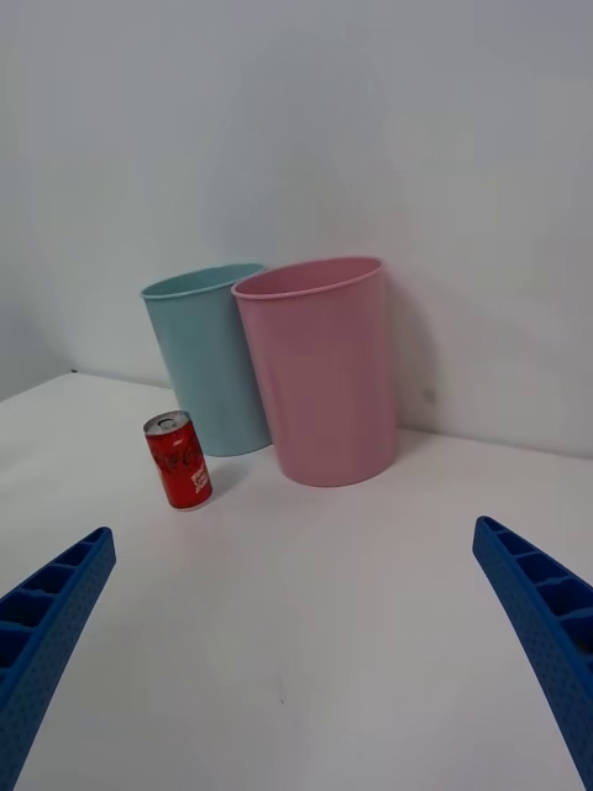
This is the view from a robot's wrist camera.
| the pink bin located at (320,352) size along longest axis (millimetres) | 262 |
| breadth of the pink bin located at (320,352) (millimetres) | 146 |
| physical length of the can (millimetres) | 108 |
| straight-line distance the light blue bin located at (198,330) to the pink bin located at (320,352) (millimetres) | 173 |
